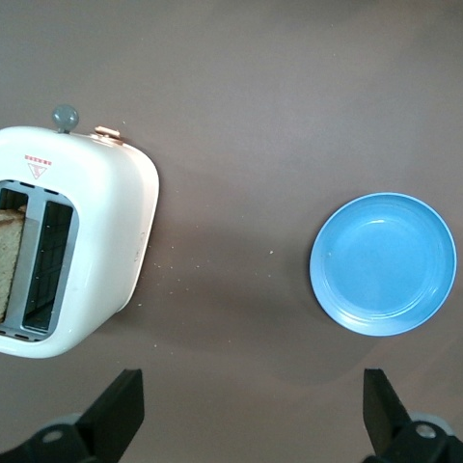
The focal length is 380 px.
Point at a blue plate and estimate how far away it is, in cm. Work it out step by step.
Position in the image: (383, 262)
Endpoints: (310, 264), (455, 264)
Span in the image = 455 − 310 = 145 px
True span ≈ 20.0 cm
Depth = focal length × true span / span in the image = 380 × 20.0 / 145 = 52.4 cm
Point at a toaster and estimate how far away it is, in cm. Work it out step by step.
Position in the image: (87, 188)
Endpoints: (23, 356), (76, 133)
Span in the image = √((76 − 23)² + (356 − 133)²) = 229 px
True span ≈ 22.2 cm
Depth = focal length × true span / span in the image = 380 × 22.2 / 229 = 36.8 cm
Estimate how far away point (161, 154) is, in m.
0.494
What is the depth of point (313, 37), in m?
0.477
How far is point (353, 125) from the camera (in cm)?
49.7
